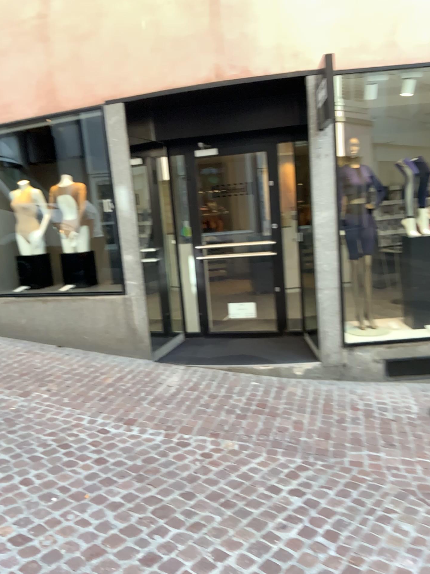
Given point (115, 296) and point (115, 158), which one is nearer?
point (115, 158)

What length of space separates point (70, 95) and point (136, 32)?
87cm

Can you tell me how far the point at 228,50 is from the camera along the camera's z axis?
4116 mm

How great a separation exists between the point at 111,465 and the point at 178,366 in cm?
178

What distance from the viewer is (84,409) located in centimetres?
374

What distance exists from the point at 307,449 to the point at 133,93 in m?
3.34

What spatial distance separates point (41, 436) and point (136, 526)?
48.5 inches

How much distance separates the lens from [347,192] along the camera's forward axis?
4695mm

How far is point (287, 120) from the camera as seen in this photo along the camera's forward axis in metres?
4.76

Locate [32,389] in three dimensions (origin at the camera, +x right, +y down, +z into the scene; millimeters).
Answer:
(-1549, 866, 4107)

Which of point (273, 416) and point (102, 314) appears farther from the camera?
point (102, 314)

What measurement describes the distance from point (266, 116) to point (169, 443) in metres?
3.22

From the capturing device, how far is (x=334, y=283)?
14.2 feet

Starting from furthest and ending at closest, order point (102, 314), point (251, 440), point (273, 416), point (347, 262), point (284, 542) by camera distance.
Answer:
point (102, 314), point (347, 262), point (273, 416), point (251, 440), point (284, 542)

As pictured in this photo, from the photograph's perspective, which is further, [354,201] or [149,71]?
[354,201]

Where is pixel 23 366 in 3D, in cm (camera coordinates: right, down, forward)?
(-183, 76, 463)

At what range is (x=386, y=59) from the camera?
4.07 meters

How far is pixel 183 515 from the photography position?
2.45 meters

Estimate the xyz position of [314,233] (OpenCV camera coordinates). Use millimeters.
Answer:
(897, -484, 4368)

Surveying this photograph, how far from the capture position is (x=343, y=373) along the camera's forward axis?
447 centimetres

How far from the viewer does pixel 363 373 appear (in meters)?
4.46

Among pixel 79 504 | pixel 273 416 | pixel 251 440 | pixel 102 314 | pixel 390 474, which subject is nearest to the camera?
pixel 79 504

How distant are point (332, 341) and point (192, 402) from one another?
56.4 inches
